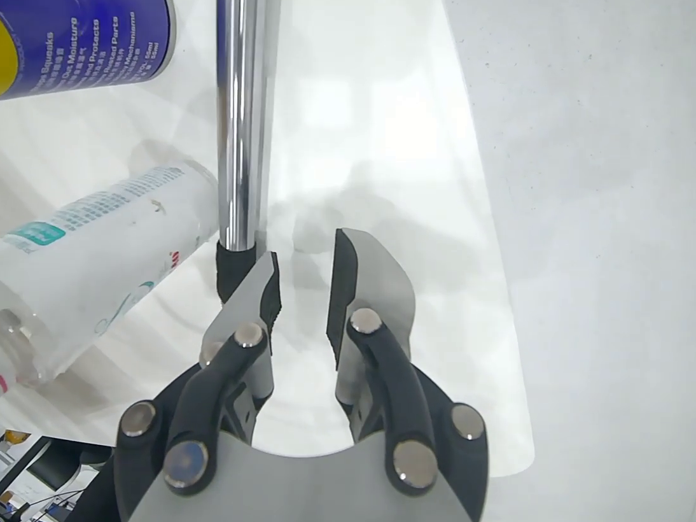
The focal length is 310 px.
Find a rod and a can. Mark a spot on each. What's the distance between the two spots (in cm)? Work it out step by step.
Rod: at (242, 95), depth ≈ 10.7 cm
Can: at (45, 12), depth ≈ 6.9 cm
Gap in the image plane ≈ 4.0 cm
Depth gap = 10.7 - 6.9 = 3.8 cm
Total distance = √(gap in the image plane² + depth gap²) = √(4.0² + 3.8²) = 5.5 cm
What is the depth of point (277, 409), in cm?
22.7
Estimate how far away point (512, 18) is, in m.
0.083
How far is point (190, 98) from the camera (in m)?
0.122
